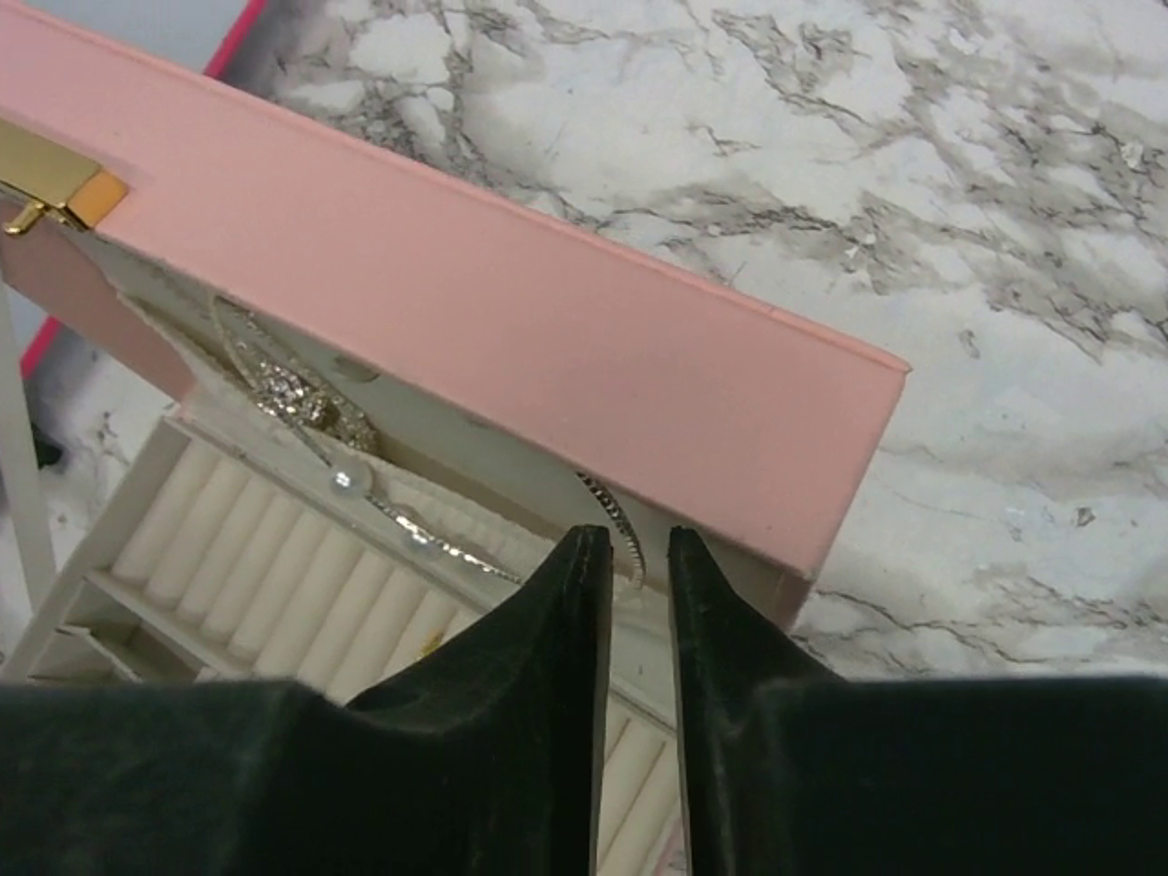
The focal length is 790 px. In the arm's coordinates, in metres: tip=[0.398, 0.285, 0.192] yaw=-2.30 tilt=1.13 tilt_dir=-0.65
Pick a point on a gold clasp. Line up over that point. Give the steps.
Gold clasp: at (62, 183)
Spot straight below the gripper: (726, 597)
Gap right in the picture ≈ -0.077 m
Gap up in the picture ≈ 0.048 m
Picture right, in the arm's axes = (cos(yaw), sin(yaw)) = (cos(-2.30), sin(-2.30)) = (-0.666, -0.746)
Picture up, in the arm's axes = (-sin(yaw), cos(yaw)) = (0.746, -0.666)
Move = gap right * picture right + gap up * picture up = -0.077 * (-0.666, -0.746) + 0.048 * (0.746, -0.666) = (0.087, 0.025) m
Goal = tip + move = (0.398, 0.285) + (0.087, 0.025) = (0.485, 0.310) m
Distance to move = sqrt(0.087^2 + 0.025^2) = 0.091 m
Lined up before moving (within 0.02 m)? 0.091 >= 0.02, so no
